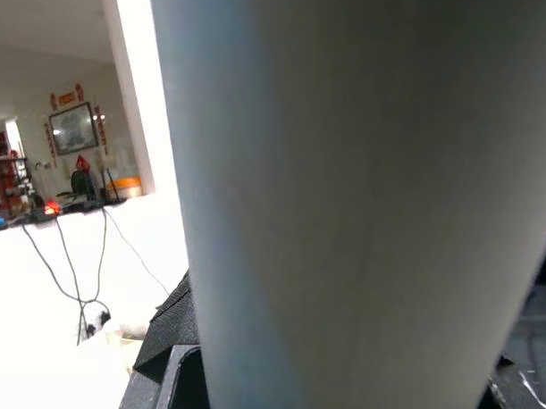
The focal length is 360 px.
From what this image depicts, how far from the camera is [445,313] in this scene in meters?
0.051

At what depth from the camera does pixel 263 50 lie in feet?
0.140

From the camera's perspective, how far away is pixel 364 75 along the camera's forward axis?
0.137ft

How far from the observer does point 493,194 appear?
4.5 centimetres

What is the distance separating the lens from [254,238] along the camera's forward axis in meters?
0.049

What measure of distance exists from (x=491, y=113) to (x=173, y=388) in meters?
0.066

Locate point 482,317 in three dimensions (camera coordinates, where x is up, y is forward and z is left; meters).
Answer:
(-0.017, 0.053, -0.031)

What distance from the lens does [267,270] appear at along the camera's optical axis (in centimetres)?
5.0

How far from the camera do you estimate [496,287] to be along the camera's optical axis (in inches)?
2.01

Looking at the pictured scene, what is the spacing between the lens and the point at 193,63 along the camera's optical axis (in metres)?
0.045

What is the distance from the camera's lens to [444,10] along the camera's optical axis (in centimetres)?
4.0

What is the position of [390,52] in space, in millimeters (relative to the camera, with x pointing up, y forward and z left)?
(18, 41, -14)

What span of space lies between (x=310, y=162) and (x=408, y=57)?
1.7 cm

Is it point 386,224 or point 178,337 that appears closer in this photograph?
point 386,224

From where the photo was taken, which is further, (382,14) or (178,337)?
(178,337)

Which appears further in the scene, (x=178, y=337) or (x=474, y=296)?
(x=178, y=337)

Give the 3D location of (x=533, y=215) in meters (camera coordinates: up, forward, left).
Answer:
(-0.001, 0.048, -0.034)

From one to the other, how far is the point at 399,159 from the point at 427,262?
14 millimetres

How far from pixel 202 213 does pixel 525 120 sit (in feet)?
0.141

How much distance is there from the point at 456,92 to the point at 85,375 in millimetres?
544
